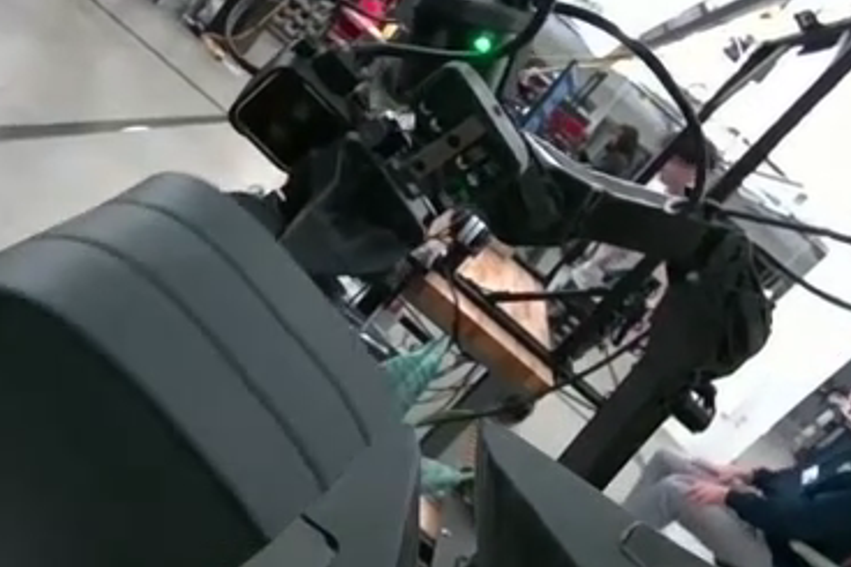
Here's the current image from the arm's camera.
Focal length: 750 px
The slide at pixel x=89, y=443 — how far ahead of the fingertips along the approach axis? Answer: 0.9 inches
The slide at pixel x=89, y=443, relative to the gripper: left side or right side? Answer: Left
